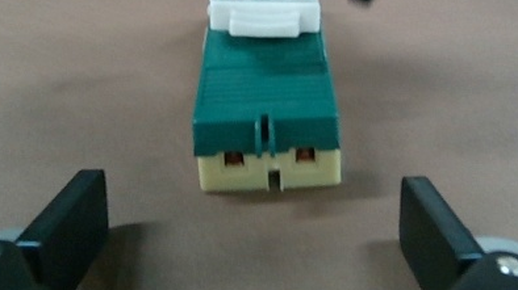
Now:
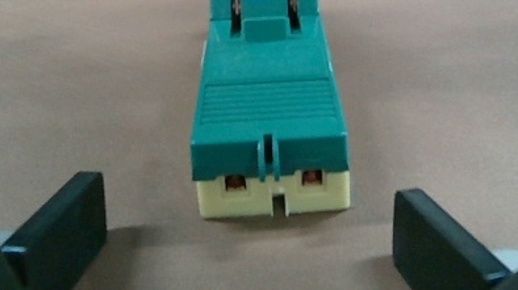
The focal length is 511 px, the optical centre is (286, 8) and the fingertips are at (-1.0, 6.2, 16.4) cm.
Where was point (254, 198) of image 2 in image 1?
[252, 174]
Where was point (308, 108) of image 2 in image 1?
[302, 90]
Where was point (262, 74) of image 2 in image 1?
[260, 58]
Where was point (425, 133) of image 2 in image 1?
[413, 115]
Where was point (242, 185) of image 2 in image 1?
[240, 161]
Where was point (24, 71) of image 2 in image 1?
[33, 55]
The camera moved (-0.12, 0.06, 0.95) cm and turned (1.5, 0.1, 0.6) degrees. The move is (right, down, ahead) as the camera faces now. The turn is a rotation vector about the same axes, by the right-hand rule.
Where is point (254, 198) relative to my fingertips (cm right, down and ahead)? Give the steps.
Same point in image 1: (252, 174)
Lens distortion: small
With the camera's turn undone = (252, 174) rotated by (-1.5, -0.1, -0.6) degrees = (253, 189)
Shift in y = 189 - 198 = -9 px, too small to triangulate
Depth by eye: about 14.4 cm
Right of the camera = (x - centre x) * depth / focal length = (254 - 286) * 14.4 / 511 = -0.9 cm
Down from the camera = (y - centre y) * depth / focal length = (198 - 8) * 14.4 / 511 = 5.4 cm
Offset = (right, down, depth) - fingertips = (-0.9, 5.4, 14.4) - (-1.0, 6.2, 16.4) = (0.1, -0.8, -2.0) cm
Is that point where the fingertips would close? yes
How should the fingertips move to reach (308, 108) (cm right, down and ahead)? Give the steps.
Same point in image 1: (302, 90)
Lens distortion: small
With the camera's turn undone = (302, 90) rotated by (-1.5, -0.1, -0.6) degrees = (302, 104)
Shift in x = 302 - 308 = -6 px, too small to triangulate
Depth by eye: about 14.6 cm
Right of the camera = (x - centre x) * depth / focal length = (308 - 286) * 14.6 / 511 = 0.6 cm
Down from the camera = (y - centre y) * depth / focal length = (108 - 8) * 14.6 / 511 = 2.9 cm
Offset = (right, down, depth) - fingertips = (0.6, 2.9, 14.6) - (-1.0, 6.2, 16.4) = (1.6, -3.3, -1.8) cm
Is that point where the fingertips would close? no
